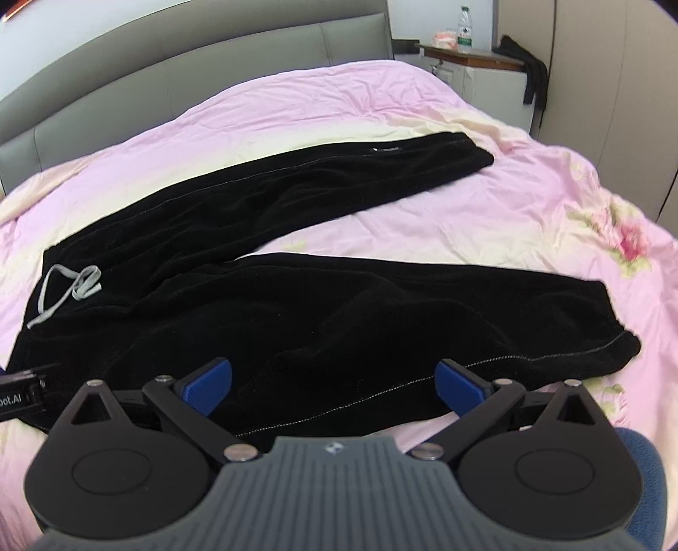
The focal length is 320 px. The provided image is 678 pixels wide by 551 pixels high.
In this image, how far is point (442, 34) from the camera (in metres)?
1.01

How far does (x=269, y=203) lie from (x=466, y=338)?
376 mm

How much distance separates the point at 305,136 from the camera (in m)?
0.66

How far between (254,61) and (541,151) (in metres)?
1.02

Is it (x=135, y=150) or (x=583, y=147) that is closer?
(x=135, y=150)

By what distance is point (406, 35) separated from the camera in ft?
3.96

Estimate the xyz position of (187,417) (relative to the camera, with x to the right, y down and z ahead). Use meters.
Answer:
(-0.038, 0.033, 0.067)

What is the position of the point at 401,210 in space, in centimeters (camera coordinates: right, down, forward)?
(9.2, -11.4, 46.5)

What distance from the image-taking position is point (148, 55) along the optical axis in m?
0.79

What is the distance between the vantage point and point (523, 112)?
127.2 cm

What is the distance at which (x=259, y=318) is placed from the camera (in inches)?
13.52

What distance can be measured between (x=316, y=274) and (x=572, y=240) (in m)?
0.40

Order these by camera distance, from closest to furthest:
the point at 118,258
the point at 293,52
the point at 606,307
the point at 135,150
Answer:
the point at 606,307 < the point at 118,258 < the point at 135,150 < the point at 293,52

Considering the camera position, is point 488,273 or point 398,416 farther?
point 488,273

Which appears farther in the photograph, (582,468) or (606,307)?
(606,307)

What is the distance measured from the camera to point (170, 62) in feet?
2.73

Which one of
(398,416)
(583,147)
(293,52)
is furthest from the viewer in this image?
(583,147)

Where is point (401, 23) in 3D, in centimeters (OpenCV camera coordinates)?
(30.6, -130.3, 115.1)

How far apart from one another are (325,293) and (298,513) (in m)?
0.32

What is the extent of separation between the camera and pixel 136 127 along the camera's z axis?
0.89 meters

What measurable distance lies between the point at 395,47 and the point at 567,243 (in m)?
1.43

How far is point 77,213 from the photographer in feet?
1.80

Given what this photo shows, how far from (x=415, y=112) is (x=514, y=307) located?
0.63 m
